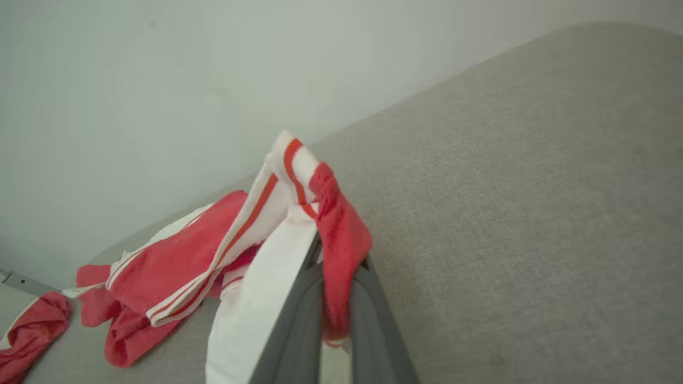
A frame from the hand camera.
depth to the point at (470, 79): 31.0 centimetres.
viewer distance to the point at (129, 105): 54.9 centimetres.
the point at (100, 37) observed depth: 45.7 centimetres.
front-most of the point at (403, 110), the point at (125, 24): The point at (403, 110).
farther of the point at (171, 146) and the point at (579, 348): The point at (171, 146).
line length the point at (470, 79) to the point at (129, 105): 65.3 centimetres.
